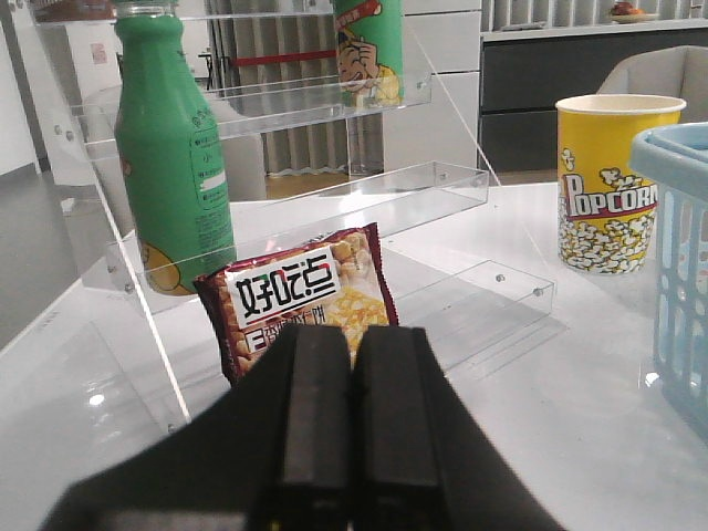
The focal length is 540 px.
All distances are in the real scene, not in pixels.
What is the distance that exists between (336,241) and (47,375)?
0.29 meters

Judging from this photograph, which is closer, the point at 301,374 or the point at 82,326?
the point at 301,374

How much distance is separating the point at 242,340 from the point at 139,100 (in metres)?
0.16

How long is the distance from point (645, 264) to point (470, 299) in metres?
0.21

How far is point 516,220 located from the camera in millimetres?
769

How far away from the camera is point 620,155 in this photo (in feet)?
1.74

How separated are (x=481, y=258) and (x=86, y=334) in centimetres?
44.1

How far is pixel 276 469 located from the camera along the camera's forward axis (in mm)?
72

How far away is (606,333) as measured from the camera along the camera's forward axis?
48.4 centimetres

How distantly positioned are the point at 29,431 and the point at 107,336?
13.6 cm

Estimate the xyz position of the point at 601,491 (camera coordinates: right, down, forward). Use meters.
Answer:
(0.147, 0.149, 0.326)

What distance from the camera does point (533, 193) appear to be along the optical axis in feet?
2.89

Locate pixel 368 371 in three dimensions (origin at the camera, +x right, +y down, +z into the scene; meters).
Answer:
(0.002, 0.023, 0.094)

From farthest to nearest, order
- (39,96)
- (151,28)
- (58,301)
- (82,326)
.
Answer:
(58,301) → (82,326) → (39,96) → (151,28)

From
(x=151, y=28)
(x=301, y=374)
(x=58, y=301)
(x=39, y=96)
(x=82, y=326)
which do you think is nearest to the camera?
(x=301, y=374)

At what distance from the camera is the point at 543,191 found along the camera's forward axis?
877 millimetres

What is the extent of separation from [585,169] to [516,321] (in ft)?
0.57

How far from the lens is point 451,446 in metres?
0.08

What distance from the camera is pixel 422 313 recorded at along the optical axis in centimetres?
54.0

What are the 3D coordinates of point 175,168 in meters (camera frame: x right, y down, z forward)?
(-0.115, -0.046, 0.350)

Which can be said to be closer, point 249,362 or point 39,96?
point 249,362

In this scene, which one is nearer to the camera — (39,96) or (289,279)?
(289,279)

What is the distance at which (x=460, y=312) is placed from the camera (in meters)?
0.54
